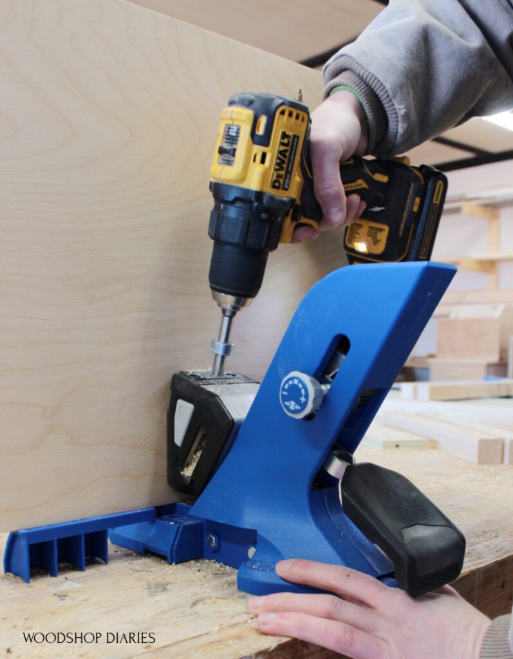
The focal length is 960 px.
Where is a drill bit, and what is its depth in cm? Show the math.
Position in the image: (222, 343)
Edges: (216, 377), (228, 309)
Span in pixels = √((228 − 216)² + (377 − 309)²) = 69 px
Physical span ≈ 5.5 cm
Distance = focal length × physical span ÷ span in pixels = 960 × 5.5 ÷ 69 = 76.5 cm
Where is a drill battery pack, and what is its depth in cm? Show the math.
Position in the image: (393, 210)
Edges: (385, 262), (400, 159)
Span in pixels = √((400 − 385)² + (262 − 159)²) = 104 px
Physical span ≈ 9.3 cm
Distance = focal length × physical span ÷ span in pixels = 960 × 9.3 ÷ 104 = 85.8 cm
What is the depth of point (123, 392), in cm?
74.7
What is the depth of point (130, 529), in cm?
76.3
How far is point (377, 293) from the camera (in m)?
0.636
